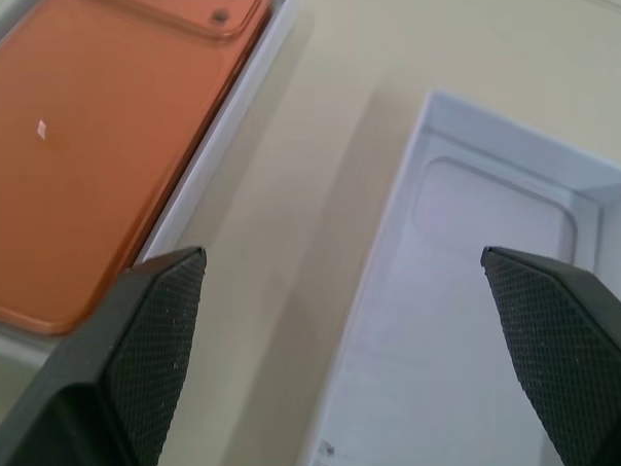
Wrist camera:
The spot at x=598, y=427 and the spot at x=363, y=287: which is further from the camera?
The spot at x=363, y=287
Which is the closer of the two, the spot at x=170, y=266 or the spot at x=417, y=404?
The spot at x=170, y=266
please estimate depth for the spot at x=270, y=81
Measure in centimetres.
18.3 centimetres
